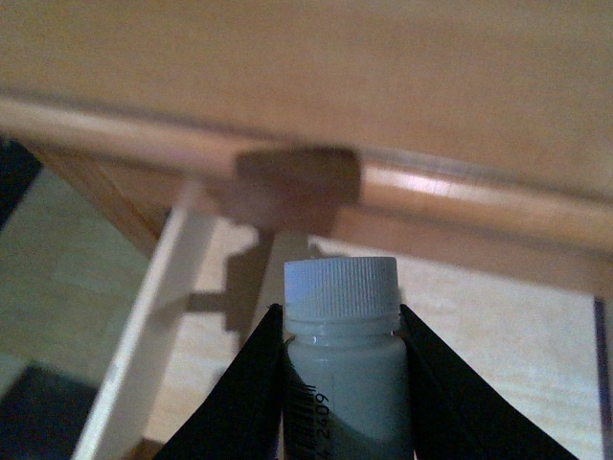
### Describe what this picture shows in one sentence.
A dark gripper holds a small bottle with a pale ribbed cap above an open drawer in a piece of wooden furniture.

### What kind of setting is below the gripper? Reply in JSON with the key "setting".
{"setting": "a drawer in a piece of wooden furniture"}

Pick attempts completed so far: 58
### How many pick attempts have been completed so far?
58 pick attempts have been completed so far.

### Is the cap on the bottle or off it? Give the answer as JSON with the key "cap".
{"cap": "on"}

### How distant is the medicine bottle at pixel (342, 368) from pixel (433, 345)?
20mm

